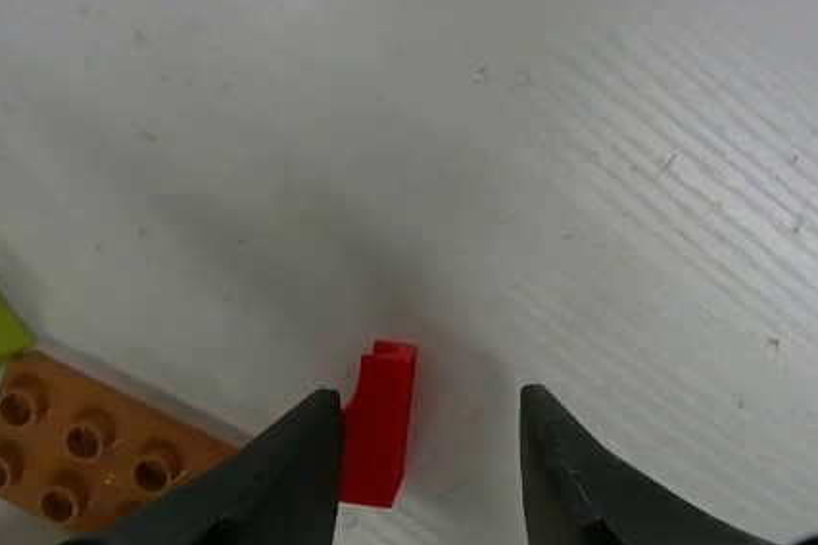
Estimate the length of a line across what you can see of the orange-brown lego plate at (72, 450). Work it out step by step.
True span ≈ 3.1 cm
Edge pixels: (64, 527), (127, 395)
Apparent span = sqrt((127 - 64)^2 + (527 - 395)^2) = 146 px
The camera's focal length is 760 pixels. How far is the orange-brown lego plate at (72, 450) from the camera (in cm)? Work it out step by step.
Distance = focal length * true span / apparent span = 760 * 3.1 / 146 = 16.1 cm
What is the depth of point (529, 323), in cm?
16.3
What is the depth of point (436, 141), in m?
0.16
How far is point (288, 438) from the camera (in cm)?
11.3
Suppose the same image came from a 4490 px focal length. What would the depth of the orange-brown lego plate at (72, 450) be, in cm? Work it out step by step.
Distance = focal length * true span / apparent span = 4490 * 3.1 / 146 = 95.3 cm
